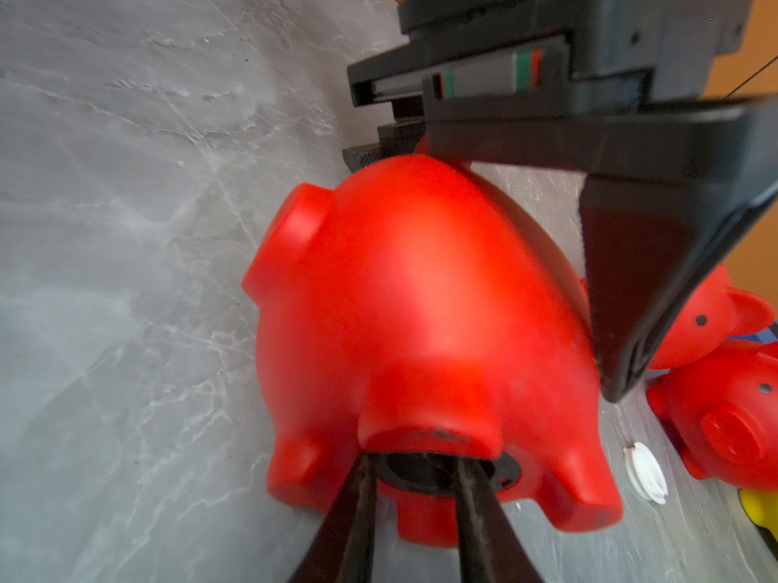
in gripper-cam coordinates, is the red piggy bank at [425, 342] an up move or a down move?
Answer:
up
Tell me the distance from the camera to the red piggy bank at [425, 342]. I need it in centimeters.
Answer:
7.5
